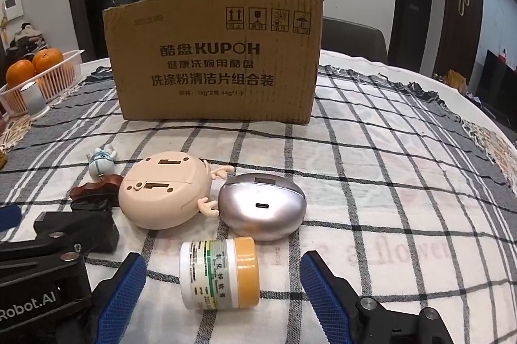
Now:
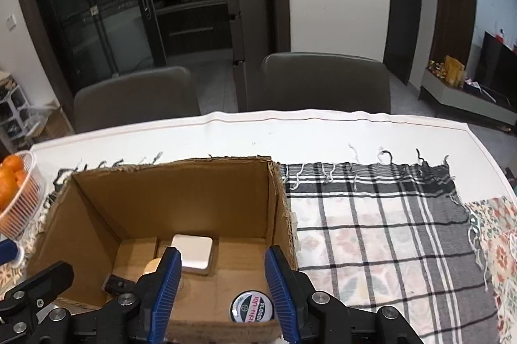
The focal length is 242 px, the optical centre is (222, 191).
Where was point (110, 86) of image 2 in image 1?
hidden
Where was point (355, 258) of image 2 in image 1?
[365, 104]
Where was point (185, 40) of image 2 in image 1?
hidden
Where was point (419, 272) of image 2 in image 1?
[424, 127]
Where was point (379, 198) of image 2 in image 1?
[379, 88]
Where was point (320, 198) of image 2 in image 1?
[331, 78]
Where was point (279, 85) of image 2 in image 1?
hidden
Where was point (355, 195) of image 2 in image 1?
[358, 82]
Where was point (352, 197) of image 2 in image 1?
[356, 83]
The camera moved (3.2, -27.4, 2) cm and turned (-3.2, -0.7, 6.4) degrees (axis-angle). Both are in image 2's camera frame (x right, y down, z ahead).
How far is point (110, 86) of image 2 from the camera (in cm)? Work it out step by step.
In image 1: hidden, so can't triangulate
Estimated depth: about 54.8 cm
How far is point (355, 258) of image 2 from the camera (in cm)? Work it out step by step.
In image 1: (365, 104)
Lens distortion: too large to triangulate
Estimated depth: about 28.6 cm
